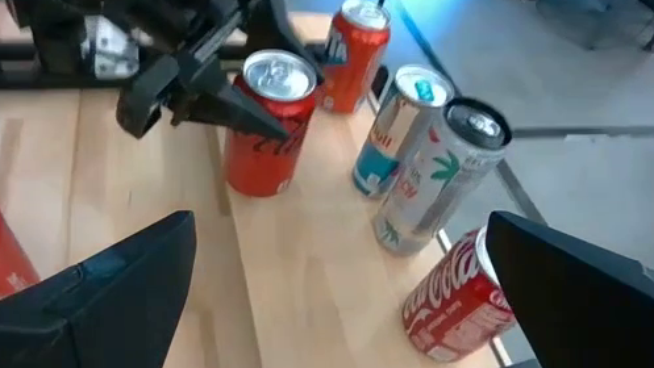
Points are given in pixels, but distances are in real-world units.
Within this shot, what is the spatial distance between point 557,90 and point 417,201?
2.39 metres

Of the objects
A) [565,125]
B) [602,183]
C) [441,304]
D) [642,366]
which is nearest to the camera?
[642,366]

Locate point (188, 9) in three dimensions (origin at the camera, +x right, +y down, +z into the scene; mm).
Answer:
(-92, -115, 273)

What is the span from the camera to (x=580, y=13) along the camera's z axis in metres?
2.96

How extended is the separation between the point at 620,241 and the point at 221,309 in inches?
72.67

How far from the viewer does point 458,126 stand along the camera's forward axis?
0.31 m

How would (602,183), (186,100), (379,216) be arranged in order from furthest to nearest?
(602,183), (379,216), (186,100)

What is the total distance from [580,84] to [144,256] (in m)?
2.84

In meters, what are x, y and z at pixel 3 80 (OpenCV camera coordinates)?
(-0.369, -0.117, 0.463)

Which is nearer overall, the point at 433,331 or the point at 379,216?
the point at 433,331

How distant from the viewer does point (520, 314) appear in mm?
97

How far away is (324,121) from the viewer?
0.50 m

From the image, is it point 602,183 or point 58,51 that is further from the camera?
point 602,183

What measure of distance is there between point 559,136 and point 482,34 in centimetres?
84.0

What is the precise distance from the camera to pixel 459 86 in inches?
85.17

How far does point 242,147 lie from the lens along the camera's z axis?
339mm

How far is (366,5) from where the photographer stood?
0.45 metres

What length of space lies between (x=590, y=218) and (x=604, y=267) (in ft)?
6.51

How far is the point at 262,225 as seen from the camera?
1.304 feet

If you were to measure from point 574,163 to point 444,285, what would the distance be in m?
1.98

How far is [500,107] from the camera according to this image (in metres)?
2.12

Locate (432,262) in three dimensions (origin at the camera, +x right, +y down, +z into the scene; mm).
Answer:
(99, 74, 415)

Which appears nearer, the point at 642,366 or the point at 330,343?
the point at 642,366
